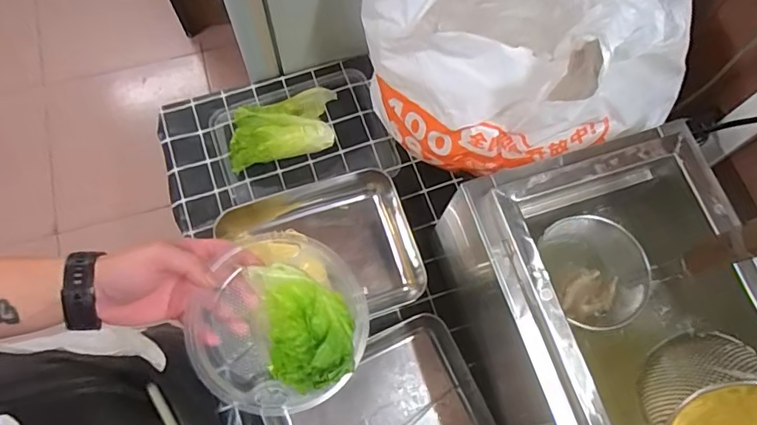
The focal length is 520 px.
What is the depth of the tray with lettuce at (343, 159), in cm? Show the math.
Edge pixels: (215, 157), (380, 123)
Physical span ~ 24.8 cm
Span in pixels = sqrt((380 - 215)**2 + (157 - 123)**2) = 168 px
Depth = focal length * physical span / span in pixels = 520 * 24.8 / 168 = 76.8 cm
